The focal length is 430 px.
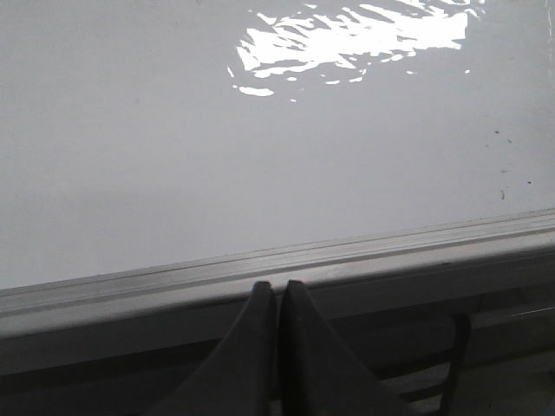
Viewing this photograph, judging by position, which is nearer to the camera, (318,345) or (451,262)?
(318,345)

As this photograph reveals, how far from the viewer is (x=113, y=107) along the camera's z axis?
199 millimetres

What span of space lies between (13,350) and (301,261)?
11.7cm

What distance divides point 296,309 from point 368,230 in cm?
11.4

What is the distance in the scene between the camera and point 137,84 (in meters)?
0.202

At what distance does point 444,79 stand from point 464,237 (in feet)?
0.265

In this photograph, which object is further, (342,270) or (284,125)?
(284,125)

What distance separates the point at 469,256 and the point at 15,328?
18.7 cm

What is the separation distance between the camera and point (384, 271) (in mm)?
182

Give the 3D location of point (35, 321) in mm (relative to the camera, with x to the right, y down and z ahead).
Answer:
(-94, 51, 167)

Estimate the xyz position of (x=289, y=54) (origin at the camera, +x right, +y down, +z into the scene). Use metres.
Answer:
(0.006, -0.068, 0.212)

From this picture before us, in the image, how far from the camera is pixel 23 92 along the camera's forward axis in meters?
0.196

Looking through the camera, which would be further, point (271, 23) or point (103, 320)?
point (271, 23)

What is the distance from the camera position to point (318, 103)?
20.9 centimetres

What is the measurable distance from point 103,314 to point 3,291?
0.049 meters

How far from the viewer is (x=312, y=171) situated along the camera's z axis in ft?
0.668

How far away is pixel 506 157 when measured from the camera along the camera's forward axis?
21.5cm

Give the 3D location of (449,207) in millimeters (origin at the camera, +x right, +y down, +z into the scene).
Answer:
(83, 8, 208)

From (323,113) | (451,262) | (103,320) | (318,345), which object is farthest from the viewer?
(323,113)

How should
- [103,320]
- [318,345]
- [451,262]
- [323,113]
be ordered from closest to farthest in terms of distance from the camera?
[318,345]
[103,320]
[451,262]
[323,113]

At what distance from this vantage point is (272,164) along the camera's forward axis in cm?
20.2

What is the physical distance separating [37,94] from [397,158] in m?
0.170

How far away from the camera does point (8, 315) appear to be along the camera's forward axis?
0.558ft
